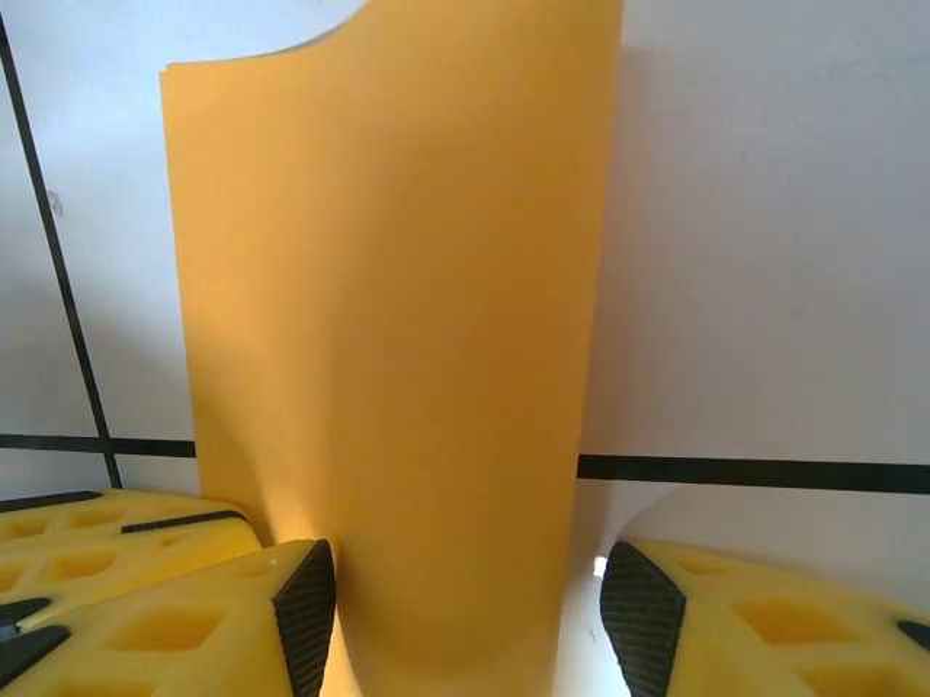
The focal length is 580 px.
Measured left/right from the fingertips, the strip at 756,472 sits 3.9 cm to the right.
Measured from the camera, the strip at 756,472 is 7.9 cm away.
